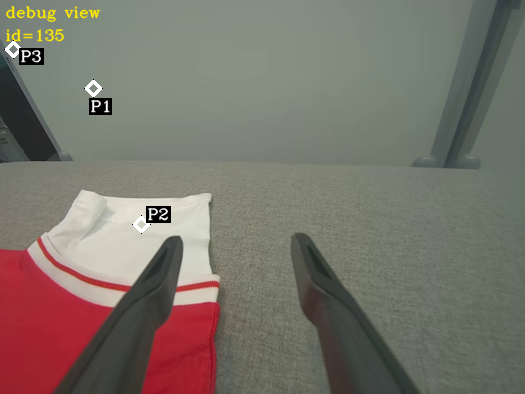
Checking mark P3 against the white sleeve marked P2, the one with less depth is the white sleeve marked P2.
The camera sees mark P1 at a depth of 22 inches.
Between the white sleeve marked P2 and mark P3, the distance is 26 inches.
